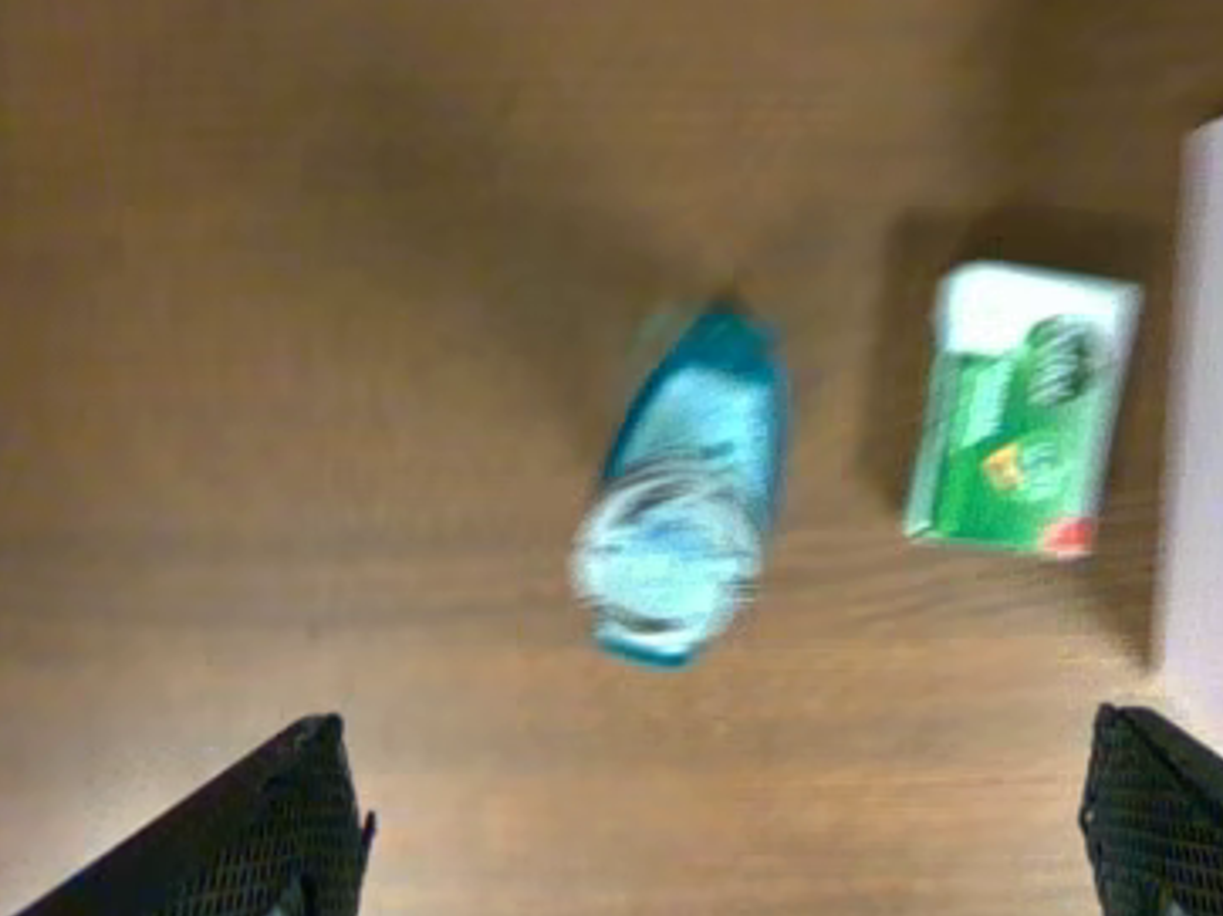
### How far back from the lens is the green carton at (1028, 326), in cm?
The camera is separated from the green carton at (1028, 326) by 34.1 cm.

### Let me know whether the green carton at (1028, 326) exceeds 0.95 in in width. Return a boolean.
true

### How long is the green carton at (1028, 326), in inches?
Lengthwise, the green carton at (1028, 326) comes in at around 3.5 in.

